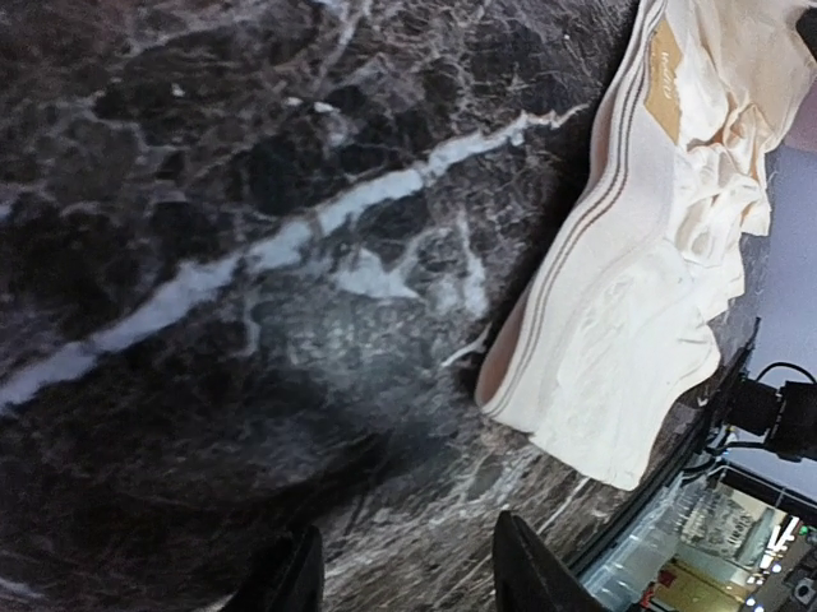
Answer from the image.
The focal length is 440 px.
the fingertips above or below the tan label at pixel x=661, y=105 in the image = below
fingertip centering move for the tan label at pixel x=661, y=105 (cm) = 9 right / 10 up
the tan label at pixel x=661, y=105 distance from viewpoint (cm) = 12
